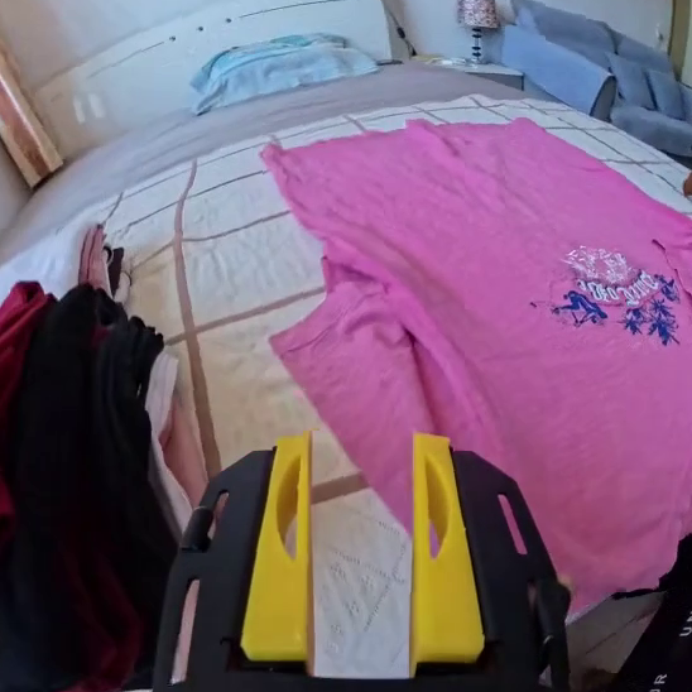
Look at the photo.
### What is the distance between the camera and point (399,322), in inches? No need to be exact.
~11 inches

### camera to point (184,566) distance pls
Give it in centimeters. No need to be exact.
~7 centimeters

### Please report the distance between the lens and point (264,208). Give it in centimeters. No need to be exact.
~51 centimeters

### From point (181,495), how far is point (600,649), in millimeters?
~901 millimeters

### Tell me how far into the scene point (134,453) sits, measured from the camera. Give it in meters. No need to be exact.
~0.16 meters

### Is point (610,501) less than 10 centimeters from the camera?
no

